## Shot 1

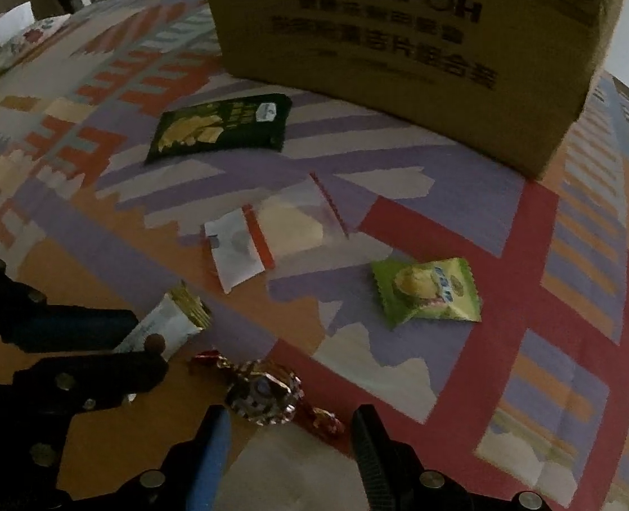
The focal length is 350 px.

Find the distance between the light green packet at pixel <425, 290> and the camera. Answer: 0.132 m, roughly.
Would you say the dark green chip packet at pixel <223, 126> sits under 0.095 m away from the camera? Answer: no
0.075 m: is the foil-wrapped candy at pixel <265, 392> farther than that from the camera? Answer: yes
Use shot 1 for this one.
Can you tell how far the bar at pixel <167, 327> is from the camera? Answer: 0.126 m from the camera.
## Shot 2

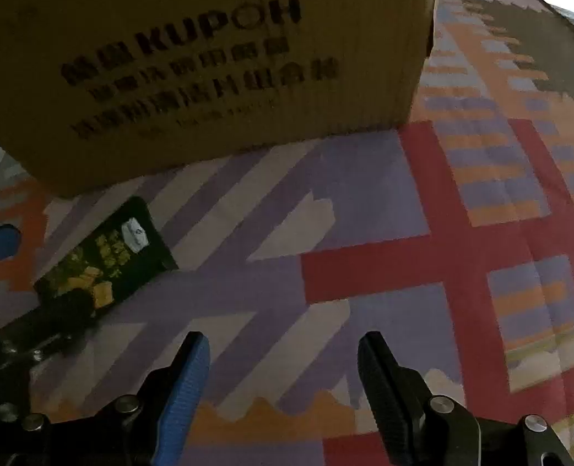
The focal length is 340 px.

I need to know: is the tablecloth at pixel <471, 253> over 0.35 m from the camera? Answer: no
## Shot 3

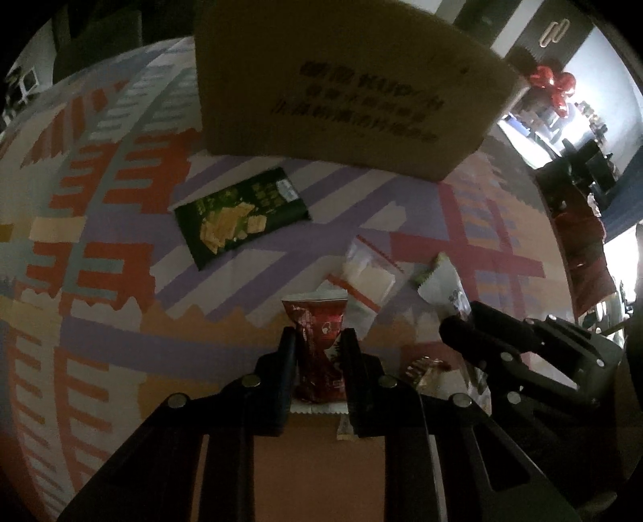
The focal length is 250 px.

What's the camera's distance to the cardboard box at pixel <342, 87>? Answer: That's 0.127 m.
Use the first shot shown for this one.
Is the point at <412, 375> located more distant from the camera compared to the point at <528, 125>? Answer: no
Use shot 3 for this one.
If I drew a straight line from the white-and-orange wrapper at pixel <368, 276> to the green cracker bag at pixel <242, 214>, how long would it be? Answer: Just about 0.094 m.
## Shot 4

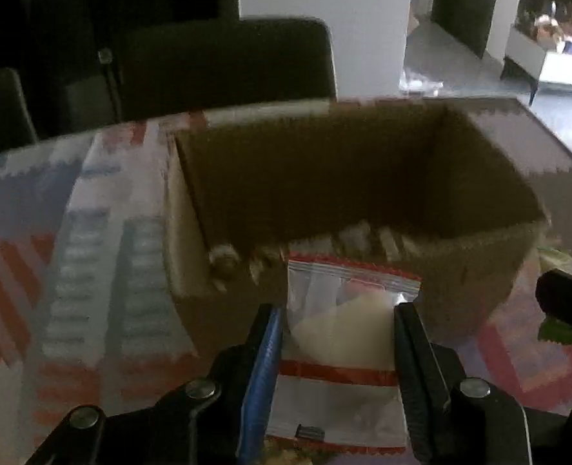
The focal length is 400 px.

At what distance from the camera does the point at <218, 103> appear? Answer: Its depth is about 0.635 m.
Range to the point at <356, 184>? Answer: About 0.348 m.
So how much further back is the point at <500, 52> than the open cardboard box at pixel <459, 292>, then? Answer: About 1.940 m.
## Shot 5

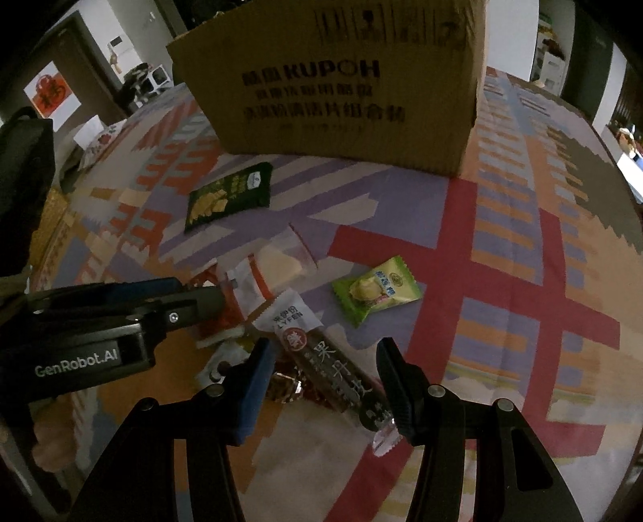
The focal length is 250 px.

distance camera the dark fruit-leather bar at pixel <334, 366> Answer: About 0.120 m from the camera.
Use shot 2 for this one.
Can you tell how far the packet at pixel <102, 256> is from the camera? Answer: Looks like 0.161 m.
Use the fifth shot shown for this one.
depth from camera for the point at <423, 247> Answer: About 0.151 m from the camera.
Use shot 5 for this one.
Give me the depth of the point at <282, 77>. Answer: Roughly 0.128 m from the viewpoint.
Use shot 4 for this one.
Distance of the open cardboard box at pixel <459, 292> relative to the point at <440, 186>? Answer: I get 0.141 m.
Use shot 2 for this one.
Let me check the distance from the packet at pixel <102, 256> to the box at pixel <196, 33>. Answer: Estimated: 0.120 m.
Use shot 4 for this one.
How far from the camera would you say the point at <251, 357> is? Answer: Somewhere near 0.096 m.
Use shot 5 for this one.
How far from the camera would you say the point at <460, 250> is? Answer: The depth is 0.145 m.
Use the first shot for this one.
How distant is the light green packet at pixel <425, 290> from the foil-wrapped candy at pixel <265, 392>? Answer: I'd say 0.073 m.
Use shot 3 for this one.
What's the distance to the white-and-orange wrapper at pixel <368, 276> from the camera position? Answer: Looks like 0.162 m.
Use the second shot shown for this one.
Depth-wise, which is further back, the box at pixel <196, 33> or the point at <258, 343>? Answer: Looks like the point at <258, 343>.
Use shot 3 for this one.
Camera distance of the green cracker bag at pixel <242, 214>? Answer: Its depth is about 0.155 m.
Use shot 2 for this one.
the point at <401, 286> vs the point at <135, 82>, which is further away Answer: I'd go with the point at <401, 286>.
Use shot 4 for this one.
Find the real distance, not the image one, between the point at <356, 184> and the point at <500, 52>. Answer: Around 2.562 m.
